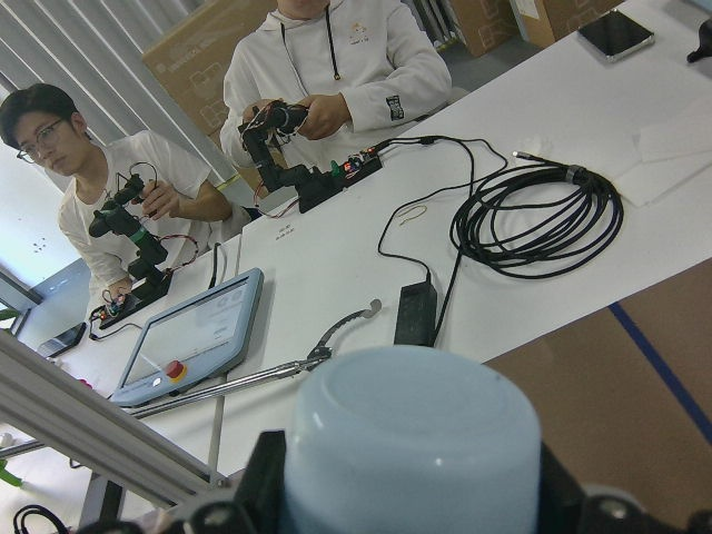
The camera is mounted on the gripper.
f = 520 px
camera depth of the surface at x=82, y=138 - 1.34 meters
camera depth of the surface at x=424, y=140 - 1.02 meters
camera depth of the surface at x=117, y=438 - 0.48 meters
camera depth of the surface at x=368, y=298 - 0.80 meters
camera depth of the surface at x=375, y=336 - 0.73 meters
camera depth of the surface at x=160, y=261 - 1.15 meters
